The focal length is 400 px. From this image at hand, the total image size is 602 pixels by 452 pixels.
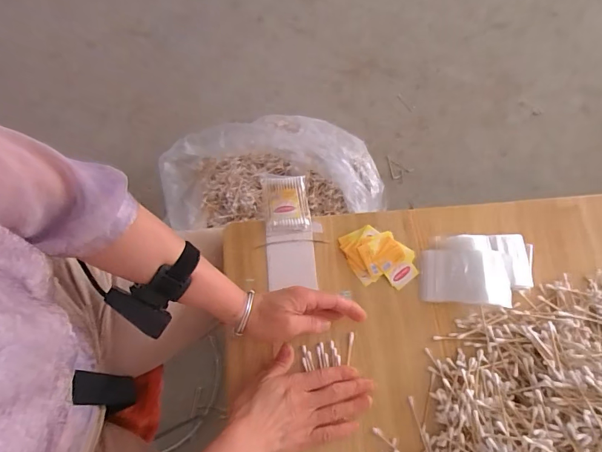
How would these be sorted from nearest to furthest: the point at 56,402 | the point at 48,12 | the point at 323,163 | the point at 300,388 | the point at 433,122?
the point at 56,402, the point at 300,388, the point at 323,163, the point at 433,122, the point at 48,12

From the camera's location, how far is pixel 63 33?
1312 mm

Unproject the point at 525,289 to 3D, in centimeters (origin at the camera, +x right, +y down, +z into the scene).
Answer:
(27.5, 7.8, 49.1)

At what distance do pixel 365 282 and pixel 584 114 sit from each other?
1.089 metres

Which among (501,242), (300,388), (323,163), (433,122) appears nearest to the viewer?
(300,388)

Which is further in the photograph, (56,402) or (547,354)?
(547,354)

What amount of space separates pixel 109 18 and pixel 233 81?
0.480 metres

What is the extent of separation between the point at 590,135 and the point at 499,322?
973 millimetres

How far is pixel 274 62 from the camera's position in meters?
1.265

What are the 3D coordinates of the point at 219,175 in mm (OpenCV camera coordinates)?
(-194, -120, 954)

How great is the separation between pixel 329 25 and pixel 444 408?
121.6 cm

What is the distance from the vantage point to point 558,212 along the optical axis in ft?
1.745

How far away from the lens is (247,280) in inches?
20.03

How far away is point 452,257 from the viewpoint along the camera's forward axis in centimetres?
49.3

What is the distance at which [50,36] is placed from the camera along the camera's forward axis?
1.314 metres

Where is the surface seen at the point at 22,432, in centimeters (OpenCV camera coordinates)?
(-16.6, 12.4, 23.9)

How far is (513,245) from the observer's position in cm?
49.8

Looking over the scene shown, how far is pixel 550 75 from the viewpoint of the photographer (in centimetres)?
124.2

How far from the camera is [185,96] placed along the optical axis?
122.6cm

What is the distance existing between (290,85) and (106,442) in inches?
40.06

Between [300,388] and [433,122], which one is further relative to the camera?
[433,122]

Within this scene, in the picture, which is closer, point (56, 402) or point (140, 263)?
point (56, 402)

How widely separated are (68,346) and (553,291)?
0.523 metres
